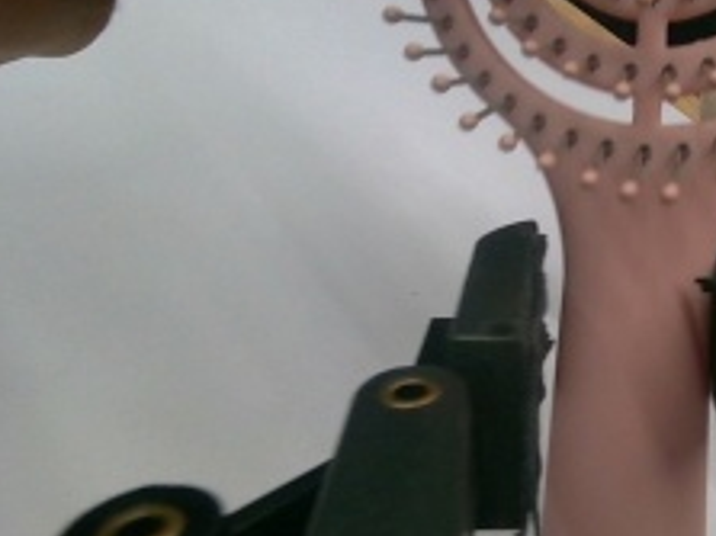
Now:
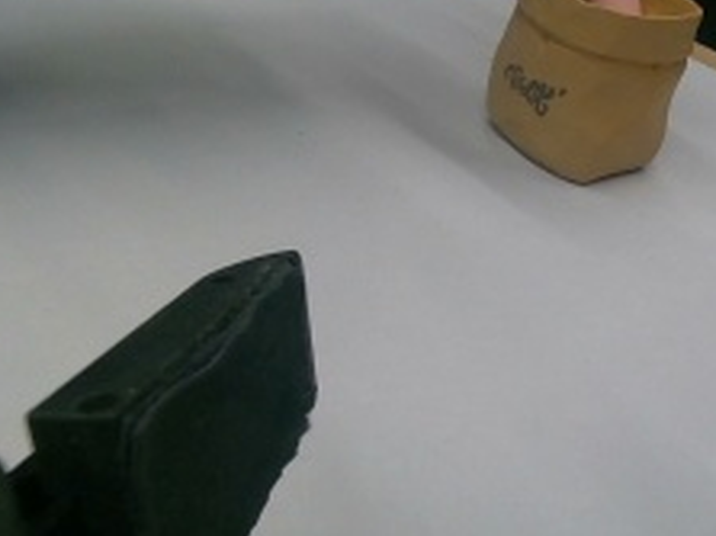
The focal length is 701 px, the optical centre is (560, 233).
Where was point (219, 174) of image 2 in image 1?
[329, 357]
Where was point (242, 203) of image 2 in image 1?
hidden
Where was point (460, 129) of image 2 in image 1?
hidden
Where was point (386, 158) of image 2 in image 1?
hidden
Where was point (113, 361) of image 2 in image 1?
on the gripper
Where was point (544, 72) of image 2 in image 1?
hidden
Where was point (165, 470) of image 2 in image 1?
on the gripper
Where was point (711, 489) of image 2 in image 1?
out of view
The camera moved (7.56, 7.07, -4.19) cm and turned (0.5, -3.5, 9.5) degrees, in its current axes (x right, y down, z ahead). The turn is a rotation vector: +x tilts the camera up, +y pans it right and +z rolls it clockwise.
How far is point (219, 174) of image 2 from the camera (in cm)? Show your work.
Same point in image 1: (329, 357)
Lens distortion: small
Without the rotation = (329, 357) rotated by (-0.5, 3.5, -9.5) degrees = (399, 394)
Disparity in y = 394 - 174 = 220 px
Pixels from centre = 394 - 233 = 161 px
Depth = (focal length * move down - pixels from centre * move ahead) / disparity = (701 * 7.07 - 161 * (-4.19)) / 220 = (4956.07 - (-674.59)) / 220 = 5630.66 / 220 = 25.6 cm
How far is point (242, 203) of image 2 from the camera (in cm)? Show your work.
Same point in image 1: hidden, so can't triangulate
Depth by eye ~ 24.4 cm
